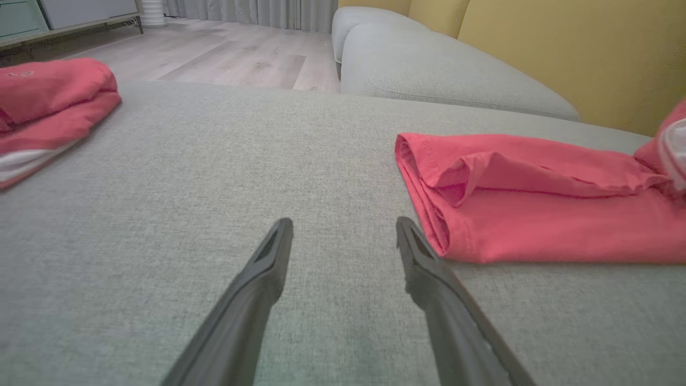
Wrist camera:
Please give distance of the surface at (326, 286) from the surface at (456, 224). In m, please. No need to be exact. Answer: Around 0.09 metres.
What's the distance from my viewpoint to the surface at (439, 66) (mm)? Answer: Around 644 millimetres.
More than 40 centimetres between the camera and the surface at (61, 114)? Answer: No.
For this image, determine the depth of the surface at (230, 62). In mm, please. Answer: Around 1745 millimetres.
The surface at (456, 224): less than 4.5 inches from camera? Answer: No.
